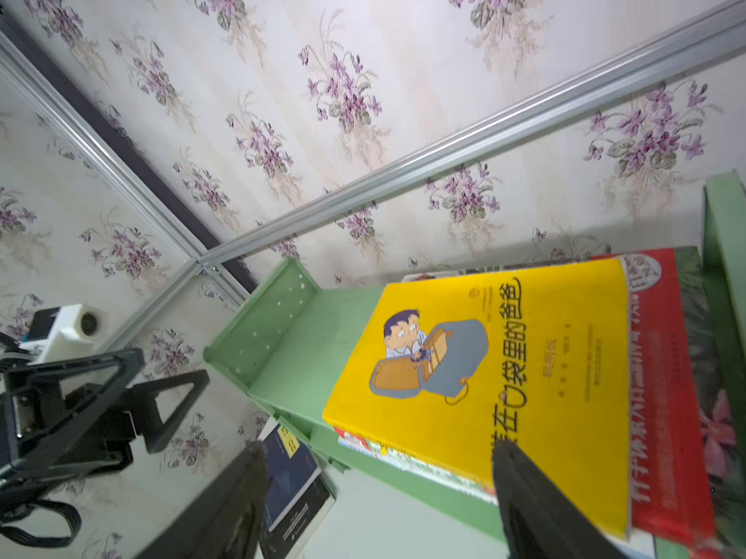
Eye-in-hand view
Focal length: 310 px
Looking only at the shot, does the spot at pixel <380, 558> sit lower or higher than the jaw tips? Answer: Lower.
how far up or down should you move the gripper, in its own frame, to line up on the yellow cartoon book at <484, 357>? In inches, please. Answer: Down 2.4 inches.
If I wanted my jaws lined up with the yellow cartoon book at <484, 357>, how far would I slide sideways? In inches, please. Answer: Right 3.0 inches.
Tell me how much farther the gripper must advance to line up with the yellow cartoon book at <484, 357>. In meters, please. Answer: 0.115 meters.
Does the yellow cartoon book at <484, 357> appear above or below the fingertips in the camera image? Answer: Above.
